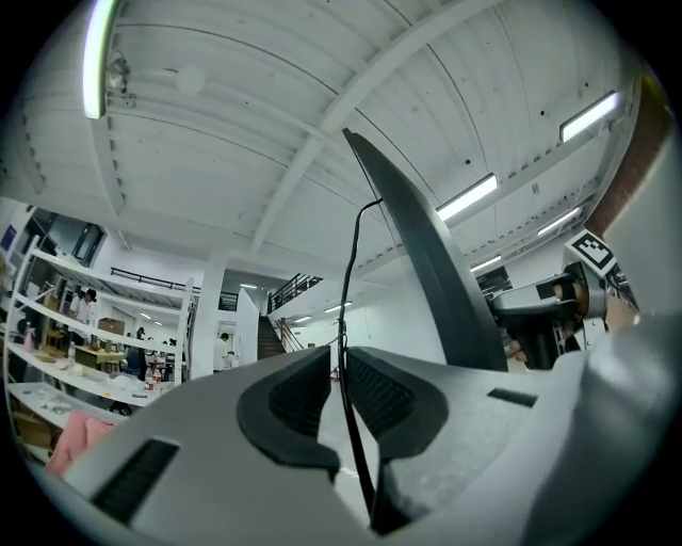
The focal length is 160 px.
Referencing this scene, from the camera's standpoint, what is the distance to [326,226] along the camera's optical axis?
205.1 cm

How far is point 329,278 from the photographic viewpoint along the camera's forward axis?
289.9cm

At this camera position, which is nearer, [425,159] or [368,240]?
[425,159]

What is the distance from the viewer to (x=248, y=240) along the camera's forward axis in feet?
6.594

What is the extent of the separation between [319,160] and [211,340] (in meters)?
2.020

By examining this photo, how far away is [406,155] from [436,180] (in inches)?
20.59

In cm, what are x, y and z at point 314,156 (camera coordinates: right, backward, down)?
(-18.8, -103.7, -84.2)

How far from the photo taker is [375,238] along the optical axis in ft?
7.860

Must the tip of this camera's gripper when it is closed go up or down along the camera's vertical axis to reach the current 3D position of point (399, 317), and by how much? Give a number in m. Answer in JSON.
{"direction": "down", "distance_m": 1.064}

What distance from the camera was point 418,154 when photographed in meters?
1.225

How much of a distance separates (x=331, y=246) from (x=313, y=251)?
303 mm

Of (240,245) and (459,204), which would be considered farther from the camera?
(240,245)

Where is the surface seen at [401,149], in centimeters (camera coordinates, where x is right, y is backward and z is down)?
(54.1, -118.9, -107.3)

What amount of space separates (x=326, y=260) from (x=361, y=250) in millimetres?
660

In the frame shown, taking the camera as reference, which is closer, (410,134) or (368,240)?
(410,134)

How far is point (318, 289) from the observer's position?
14.362 feet

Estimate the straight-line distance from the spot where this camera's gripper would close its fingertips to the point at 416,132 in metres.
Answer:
1.660

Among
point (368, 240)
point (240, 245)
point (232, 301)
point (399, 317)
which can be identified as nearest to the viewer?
point (240, 245)

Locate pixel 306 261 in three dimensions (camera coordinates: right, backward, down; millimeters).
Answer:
(-551, -2566, -135)

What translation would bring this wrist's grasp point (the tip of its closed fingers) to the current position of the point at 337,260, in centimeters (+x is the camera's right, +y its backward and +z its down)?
(-6.5, -279.7, -22.4)

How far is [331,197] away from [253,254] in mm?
1274

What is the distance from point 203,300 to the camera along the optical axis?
4.526 feet

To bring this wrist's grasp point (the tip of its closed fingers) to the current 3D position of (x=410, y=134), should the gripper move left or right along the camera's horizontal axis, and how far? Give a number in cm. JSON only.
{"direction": "right", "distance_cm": 58.9}

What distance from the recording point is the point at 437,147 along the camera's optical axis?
3.773 ft

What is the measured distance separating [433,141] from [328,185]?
107.7 cm

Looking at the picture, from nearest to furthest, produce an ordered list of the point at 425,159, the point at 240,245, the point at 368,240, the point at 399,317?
the point at 425,159, the point at 240,245, the point at 368,240, the point at 399,317

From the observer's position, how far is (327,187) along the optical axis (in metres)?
1.525
